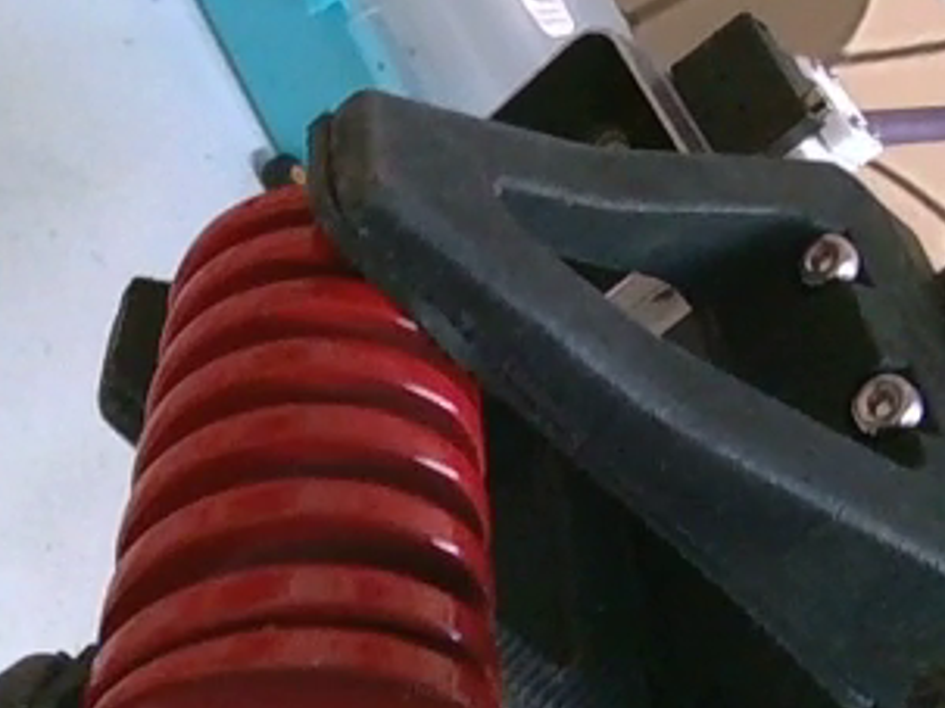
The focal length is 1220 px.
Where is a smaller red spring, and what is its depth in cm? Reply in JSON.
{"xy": [297, 687], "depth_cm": 7.8}
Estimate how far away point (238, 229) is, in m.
0.111
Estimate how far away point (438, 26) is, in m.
0.487
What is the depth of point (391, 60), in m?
0.496
